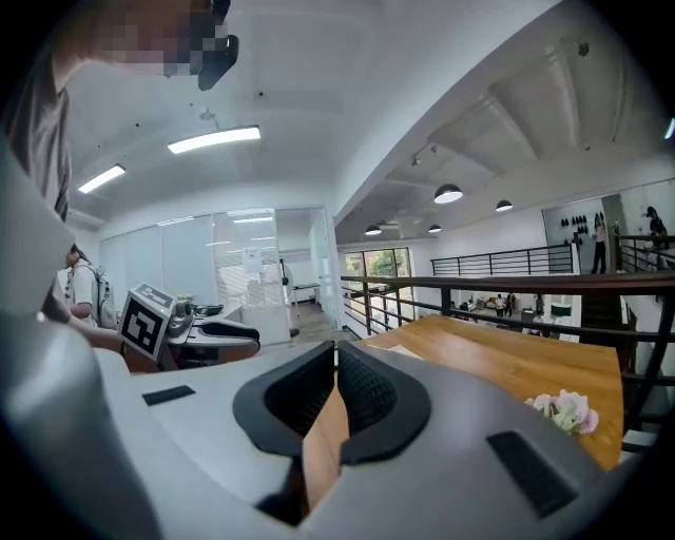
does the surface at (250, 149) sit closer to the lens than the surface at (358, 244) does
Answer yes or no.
yes
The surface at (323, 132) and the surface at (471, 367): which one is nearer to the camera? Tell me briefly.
The surface at (471, 367) sits closer.
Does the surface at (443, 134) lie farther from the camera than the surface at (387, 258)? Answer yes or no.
no
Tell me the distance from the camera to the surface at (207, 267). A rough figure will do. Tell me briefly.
The depth is 2.3 metres.
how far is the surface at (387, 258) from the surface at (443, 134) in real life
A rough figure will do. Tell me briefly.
Roughly 5.3 metres in a straight line.
